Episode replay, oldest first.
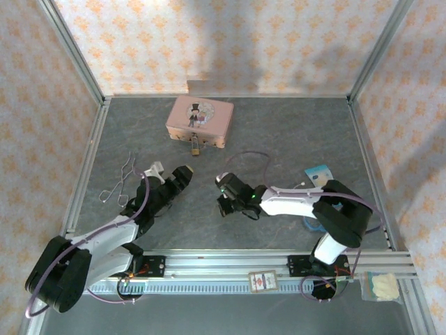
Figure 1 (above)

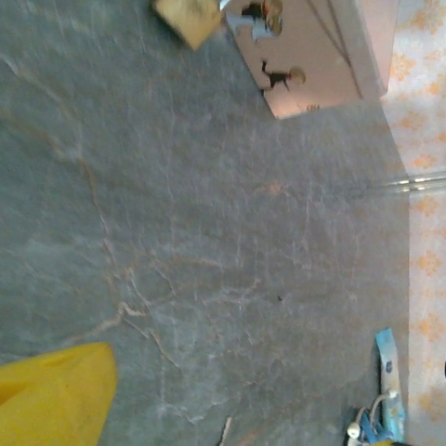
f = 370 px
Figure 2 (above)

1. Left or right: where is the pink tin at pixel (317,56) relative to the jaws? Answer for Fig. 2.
right
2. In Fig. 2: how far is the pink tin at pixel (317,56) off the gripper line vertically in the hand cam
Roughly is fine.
7 cm up
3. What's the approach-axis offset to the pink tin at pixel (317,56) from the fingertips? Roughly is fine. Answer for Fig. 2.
~19 cm
